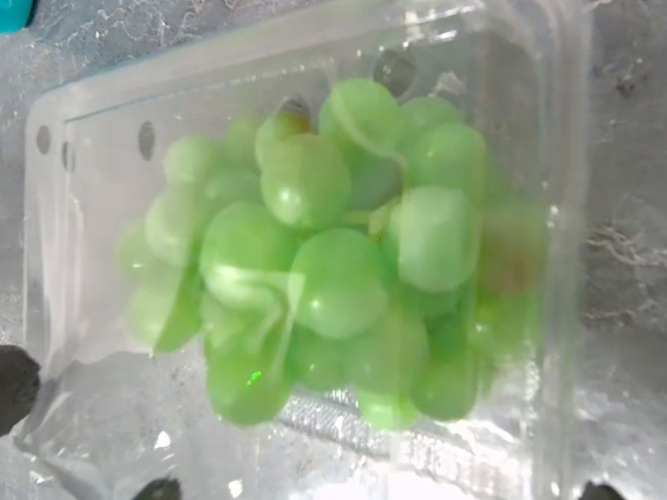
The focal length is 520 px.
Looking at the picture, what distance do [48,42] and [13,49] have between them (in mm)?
58

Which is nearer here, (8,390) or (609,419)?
(609,419)

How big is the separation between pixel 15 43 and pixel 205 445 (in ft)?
0.969

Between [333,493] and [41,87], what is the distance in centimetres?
29.7

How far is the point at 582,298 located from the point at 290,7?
0.471ft

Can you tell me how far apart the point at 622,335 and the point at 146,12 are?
0.250 meters

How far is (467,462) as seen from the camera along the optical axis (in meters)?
0.150

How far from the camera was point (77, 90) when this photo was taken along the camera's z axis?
30.7 centimetres

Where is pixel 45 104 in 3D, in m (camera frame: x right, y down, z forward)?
(-0.176, -0.085, 0.335)

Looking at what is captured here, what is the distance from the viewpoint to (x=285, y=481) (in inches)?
7.88

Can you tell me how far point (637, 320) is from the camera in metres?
0.120

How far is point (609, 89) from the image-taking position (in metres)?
0.122

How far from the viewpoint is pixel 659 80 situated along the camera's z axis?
0.375 feet

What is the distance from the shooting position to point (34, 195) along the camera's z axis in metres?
0.348

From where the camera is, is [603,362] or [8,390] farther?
[8,390]

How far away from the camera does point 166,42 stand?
9.81 inches

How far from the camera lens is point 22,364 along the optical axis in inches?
6.43

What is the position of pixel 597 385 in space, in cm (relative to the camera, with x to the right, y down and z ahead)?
(6.7, 3.2, 12.6)

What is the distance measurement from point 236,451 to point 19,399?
3.26 inches

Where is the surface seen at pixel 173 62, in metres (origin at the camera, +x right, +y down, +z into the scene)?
(-0.073, -0.082, 0.244)
